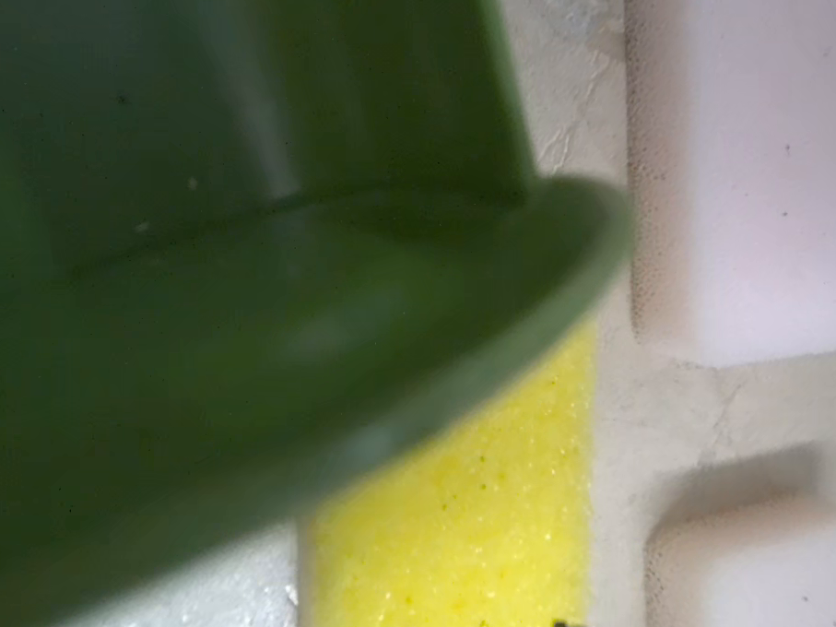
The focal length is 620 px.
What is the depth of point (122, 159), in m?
0.121
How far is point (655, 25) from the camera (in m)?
0.162
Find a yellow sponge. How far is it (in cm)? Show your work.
Location: (452, 551)
Endpoints: (302, 550), (587, 557)
Span in the image = √((587 - 302)² + (557 - 550)²) = 285 px
Actual span ≈ 6.6 cm
Depth = focal length · actual span / span in the image = 620 · 6.6 / 285 = 14.4 cm
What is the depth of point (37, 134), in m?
0.116
